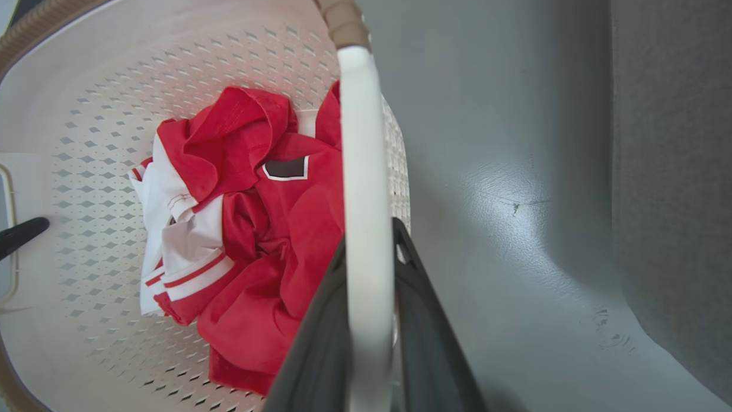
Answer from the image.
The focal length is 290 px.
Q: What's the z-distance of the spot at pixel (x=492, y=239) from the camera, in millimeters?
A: 199 mm.
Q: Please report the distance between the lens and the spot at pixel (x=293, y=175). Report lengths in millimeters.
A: 206 mm.
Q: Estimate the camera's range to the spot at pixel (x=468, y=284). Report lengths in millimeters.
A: 206 mm.
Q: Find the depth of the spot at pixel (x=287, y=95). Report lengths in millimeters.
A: 203 mm.
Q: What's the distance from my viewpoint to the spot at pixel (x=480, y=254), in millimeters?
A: 202 mm.
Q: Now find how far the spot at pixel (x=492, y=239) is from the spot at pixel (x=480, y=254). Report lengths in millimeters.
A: 13 mm.
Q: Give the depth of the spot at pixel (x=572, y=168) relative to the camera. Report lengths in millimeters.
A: 182 mm.
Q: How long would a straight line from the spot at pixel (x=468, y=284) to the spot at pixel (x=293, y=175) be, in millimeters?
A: 146 mm.
